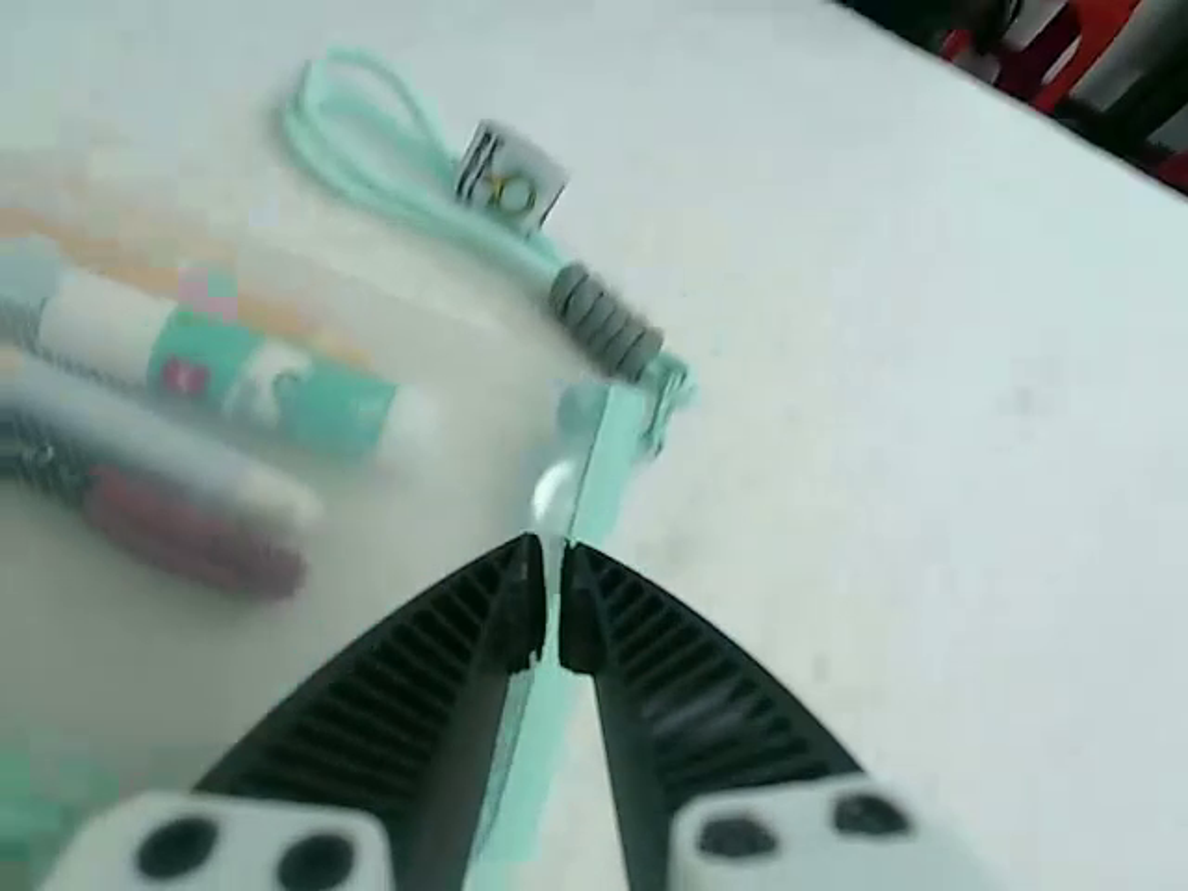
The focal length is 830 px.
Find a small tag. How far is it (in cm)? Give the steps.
Pixel: (509, 177)
Endpoints: (464, 154), (556, 200)
Apparent span = √((556 − 464)² + (200 − 154)²) = 103 px
Real span ≈ 3.1 cm
Depth = focal length × real span ÷ apparent span = 830 × 3.1 ÷ 103 = 25.0 cm
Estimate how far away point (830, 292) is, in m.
0.311
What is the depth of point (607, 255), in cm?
27.5
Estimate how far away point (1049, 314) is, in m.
0.358
